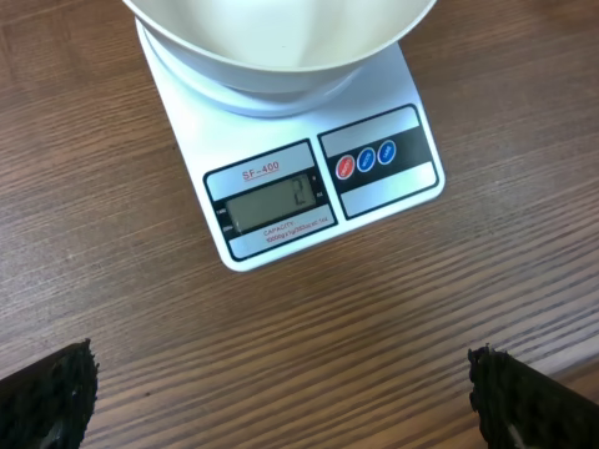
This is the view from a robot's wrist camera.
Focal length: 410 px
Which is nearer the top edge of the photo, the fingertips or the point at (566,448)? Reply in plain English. The fingertips are closer to the top edge than the point at (566,448).
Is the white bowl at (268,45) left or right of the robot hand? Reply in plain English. The white bowl at (268,45) is positioned to the gripper's left.
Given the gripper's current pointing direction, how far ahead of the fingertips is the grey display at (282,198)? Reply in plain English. Measured along the approach axis, the fingertips are short of the grey display at (282,198) by 6 inches.
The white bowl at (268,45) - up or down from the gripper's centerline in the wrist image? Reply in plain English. Judging by the wrist camera, the tool tip reaches alignment with the white bowl at (268,45) by moving up.
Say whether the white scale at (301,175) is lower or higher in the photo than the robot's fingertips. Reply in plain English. In the photo, the white scale at (301,175) appears higher than the robot's fingertips.
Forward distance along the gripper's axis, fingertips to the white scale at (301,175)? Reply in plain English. Ignoring sideways offset, the white scale at (301,175) is ahead of the fingertips along the gripper's pointing direction by 6 inches.
